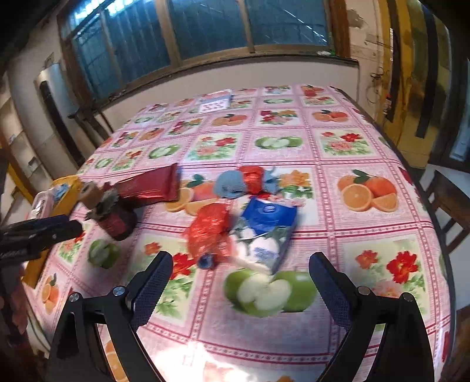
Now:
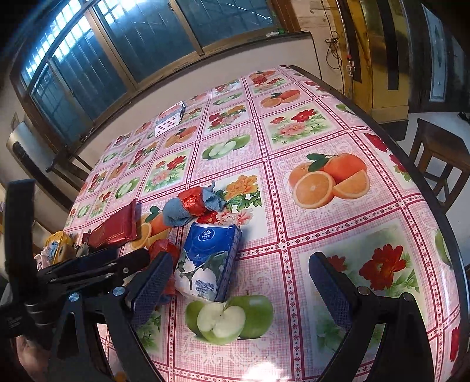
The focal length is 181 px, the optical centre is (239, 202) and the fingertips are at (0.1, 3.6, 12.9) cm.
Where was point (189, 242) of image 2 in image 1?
[249, 212]
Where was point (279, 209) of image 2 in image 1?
[328, 205]
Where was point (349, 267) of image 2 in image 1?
[379, 261]
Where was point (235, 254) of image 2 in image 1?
[290, 233]
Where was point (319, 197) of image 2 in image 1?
[361, 204]
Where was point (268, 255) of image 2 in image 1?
[317, 239]
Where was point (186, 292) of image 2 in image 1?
[240, 257]
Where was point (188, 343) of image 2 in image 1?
[222, 314]
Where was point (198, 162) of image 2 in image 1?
[251, 148]
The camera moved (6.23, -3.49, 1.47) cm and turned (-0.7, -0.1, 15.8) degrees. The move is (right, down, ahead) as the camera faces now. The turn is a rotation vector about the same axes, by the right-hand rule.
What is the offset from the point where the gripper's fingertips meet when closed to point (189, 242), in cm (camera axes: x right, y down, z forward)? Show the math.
Match in image 1: (249, 212)
Lens distortion: small
Corrected for the turn = (249, 212) rotated by (0.7, 0.1, -15.8) degrees = (251, 207)
Parallax in x = 251 - 189 = 62 px
Pixels from centre = 251 - 239 = 12 px
Depth = (focal length * move right - pixels from centre * move ahead) / parallax = (181 * 6.23 - 12 * 1.47) / 62 = (1127.63 - 17.64) / 62 = 1109.99 / 62 = 17.9 cm
Right of the camera ≈ -5.2 cm
Down from the camera ≈ 4.2 cm
From the fingertips = (right, down, depth) - fingertips = (-5.2, 4.2, 17.9) - (0.1, 3.6, 12.9) = (-5.3, 0.6, 5.0) cm
Between the fingers? no
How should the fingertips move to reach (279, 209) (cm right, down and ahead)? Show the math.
Match in image 1: (328, 205)
Lens distortion: too large to triangulate
Estimated depth ≈ 18.2 cm
Right of the camera = (x - centre x) * depth / focal length = (279 - 239) * 18.2 / 181 = 4.0 cm
Down from the camera = (y - centre y) * depth / focal length = (209 - 202) * 18.2 / 181 = 0.7 cm
From the fingertips = (right, down, depth) - fingertips = (4.0, 0.7, 18.2) - (0.1, 3.6, 12.9) = (3.9, -2.9, 5.3) cm
Between the fingers? no
